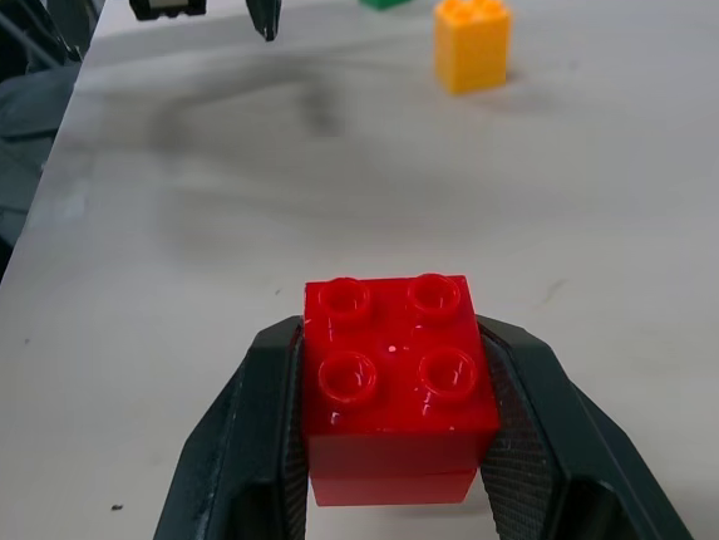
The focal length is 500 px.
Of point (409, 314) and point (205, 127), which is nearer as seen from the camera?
point (409, 314)

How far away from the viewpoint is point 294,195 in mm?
214

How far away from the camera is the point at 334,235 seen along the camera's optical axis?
0.192m

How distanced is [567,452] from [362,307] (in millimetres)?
38

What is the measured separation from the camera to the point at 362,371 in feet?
0.257

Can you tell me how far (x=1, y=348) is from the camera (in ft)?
0.566

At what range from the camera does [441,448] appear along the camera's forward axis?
3.03 inches

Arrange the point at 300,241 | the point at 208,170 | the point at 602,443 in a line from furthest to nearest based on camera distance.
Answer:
the point at 208,170 > the point at 300,241 > the point at 602,443

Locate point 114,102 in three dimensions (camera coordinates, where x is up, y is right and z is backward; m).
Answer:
(0.105, -0.153, -0.305)

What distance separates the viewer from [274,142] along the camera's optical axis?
247mm

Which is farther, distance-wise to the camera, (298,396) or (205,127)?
(205,127)

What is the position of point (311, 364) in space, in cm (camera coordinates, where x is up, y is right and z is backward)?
(-1.5, -0.8, -8.1)

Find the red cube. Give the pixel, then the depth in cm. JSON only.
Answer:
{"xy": [395, 379], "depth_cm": 7.8}

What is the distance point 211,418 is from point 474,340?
0.043 metres

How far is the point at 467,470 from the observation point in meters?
0.084

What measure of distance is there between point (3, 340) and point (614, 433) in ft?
0.646

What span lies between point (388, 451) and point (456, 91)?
0.224 metres

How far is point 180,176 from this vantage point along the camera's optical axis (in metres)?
0.236
